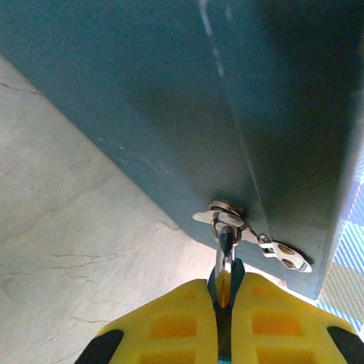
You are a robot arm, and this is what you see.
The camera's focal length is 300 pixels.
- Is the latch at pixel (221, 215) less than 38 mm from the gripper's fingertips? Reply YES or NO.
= YES
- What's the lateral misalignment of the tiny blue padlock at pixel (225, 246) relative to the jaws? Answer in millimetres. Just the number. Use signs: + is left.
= -1
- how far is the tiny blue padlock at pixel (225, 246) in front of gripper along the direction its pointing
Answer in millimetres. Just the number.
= 7
